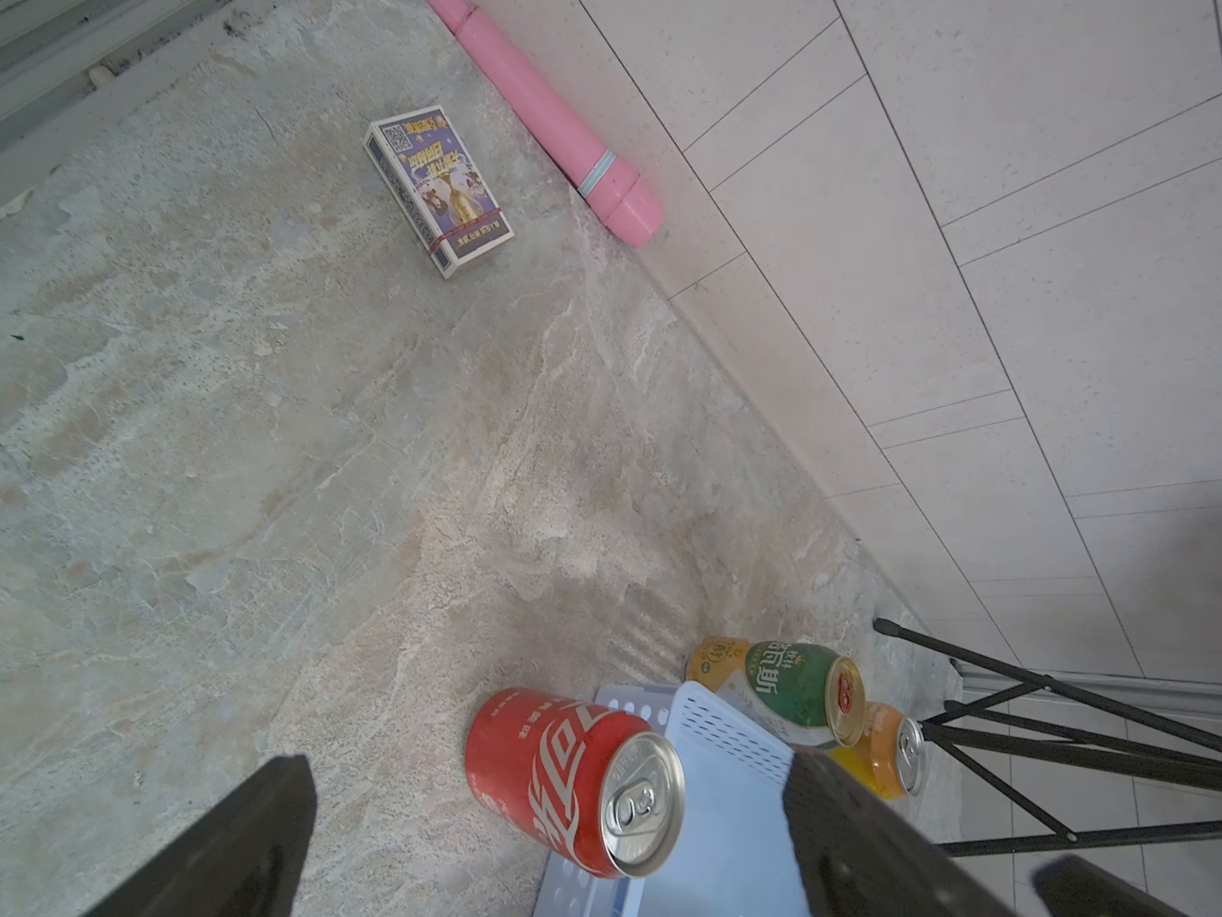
Question: Next: overall length of the red can located at (576, 772).
Answer: 11.5 centimeters

Question: Seen from the camera, which is farther off, the red can located at (576, 772) or the green can located at (795, 685)?
Answer: The green can

Question: dist the green can located at (795, 685) to the red can located at (576, 772)?
Answer: 19.2 centimeters

